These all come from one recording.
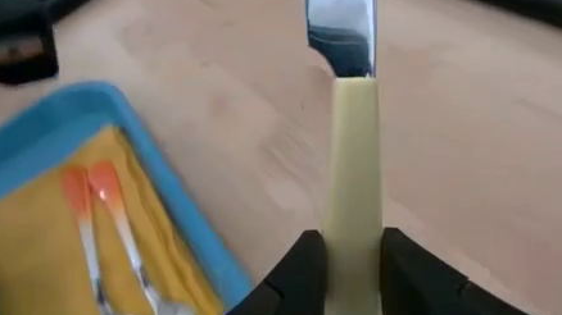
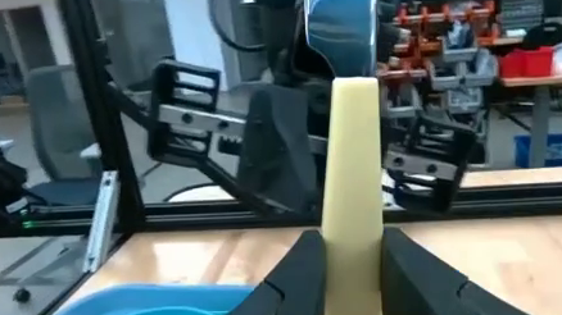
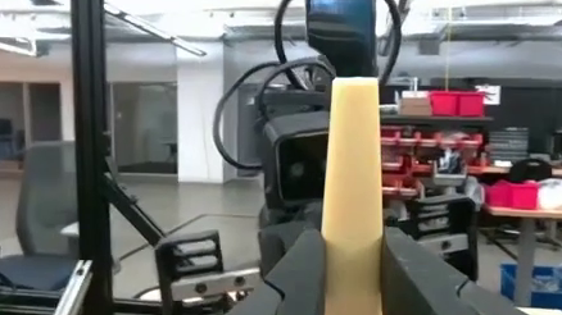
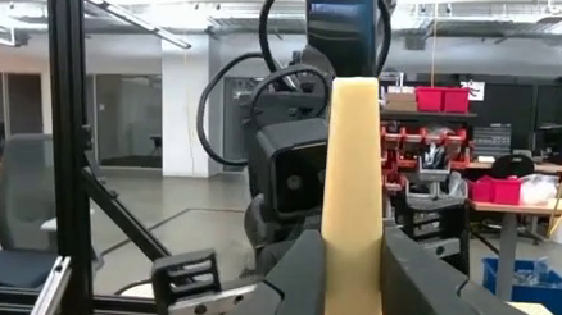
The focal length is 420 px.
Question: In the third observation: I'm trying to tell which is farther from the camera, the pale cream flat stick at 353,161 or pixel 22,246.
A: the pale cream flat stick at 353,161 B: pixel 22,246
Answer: B

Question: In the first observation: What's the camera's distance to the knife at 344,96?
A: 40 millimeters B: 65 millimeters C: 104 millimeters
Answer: C

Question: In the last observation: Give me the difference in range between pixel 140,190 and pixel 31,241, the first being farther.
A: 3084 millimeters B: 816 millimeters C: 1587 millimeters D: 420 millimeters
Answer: A

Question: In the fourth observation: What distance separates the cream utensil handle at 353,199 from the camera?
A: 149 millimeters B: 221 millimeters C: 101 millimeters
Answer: C

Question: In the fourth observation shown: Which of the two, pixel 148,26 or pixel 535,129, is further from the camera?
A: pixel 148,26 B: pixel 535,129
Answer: A

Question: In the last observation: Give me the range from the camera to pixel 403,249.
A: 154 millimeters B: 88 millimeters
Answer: B

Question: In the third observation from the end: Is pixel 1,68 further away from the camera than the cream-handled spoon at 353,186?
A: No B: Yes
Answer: B

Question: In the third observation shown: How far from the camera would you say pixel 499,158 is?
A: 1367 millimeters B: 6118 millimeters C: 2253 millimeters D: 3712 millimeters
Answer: D

